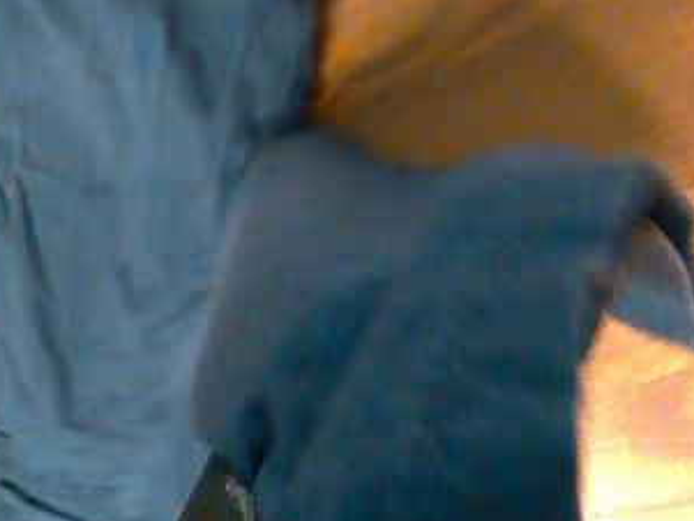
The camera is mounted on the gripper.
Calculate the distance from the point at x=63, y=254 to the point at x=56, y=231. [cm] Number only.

1.6

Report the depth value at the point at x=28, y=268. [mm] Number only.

450

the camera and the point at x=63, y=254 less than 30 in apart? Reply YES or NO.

YES.

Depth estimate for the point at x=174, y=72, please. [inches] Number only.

16.6

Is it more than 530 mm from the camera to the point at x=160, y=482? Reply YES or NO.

NO.

